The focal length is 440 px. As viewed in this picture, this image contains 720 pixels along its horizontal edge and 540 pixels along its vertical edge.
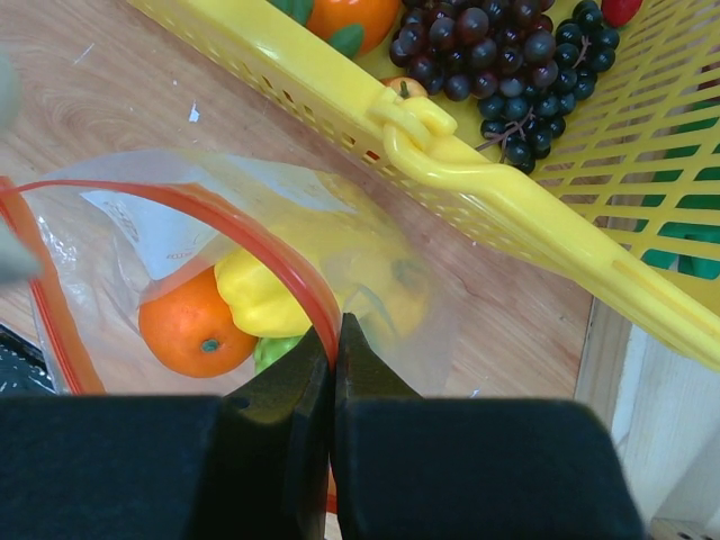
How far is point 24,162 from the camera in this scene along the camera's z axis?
1.108ft

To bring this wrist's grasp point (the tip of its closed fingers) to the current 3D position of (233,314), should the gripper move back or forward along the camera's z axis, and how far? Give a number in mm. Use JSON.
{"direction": "forward", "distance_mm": 86}

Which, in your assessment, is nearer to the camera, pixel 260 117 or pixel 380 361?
pixel 380 361

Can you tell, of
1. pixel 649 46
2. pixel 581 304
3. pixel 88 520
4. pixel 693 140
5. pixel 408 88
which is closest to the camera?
pixel 88 520

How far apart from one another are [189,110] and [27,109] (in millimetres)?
122

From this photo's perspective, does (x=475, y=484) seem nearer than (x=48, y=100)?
Yes

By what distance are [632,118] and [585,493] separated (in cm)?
32.2

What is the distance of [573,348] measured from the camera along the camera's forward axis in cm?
38.9

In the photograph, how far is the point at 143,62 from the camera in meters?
0.34

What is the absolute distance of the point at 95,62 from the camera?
337 mm

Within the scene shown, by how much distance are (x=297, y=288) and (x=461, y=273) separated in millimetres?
284

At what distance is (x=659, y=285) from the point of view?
132 mm

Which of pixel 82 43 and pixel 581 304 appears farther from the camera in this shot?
pixel 581 304

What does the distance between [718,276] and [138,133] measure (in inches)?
14.77

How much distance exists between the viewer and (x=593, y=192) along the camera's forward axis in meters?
0.27

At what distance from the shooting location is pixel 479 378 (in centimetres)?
38.3

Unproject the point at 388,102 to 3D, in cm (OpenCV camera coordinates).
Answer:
(0.9, -4.5, 12.0)

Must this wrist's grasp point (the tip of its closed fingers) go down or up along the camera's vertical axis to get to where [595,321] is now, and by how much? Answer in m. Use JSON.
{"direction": "down", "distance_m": 0.028}

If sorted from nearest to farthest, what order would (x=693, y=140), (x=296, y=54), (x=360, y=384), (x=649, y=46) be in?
(x=360, y=384)
(x=296, y=54)
(x=693, y=140)
(x=649, y=46)

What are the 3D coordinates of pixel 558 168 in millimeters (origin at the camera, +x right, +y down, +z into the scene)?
(155, -76, 334)

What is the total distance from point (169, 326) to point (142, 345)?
0.431 feet

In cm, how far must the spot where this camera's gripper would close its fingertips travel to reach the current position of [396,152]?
6.1

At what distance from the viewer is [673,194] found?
0.21m

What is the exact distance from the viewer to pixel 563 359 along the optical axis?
38.8 cm

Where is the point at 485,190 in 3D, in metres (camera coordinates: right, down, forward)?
(0.037, -0.022, 0.126)

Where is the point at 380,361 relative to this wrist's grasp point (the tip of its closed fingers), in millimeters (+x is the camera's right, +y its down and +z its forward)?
(12, 2, -50)

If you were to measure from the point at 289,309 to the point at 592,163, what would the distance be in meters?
0.23
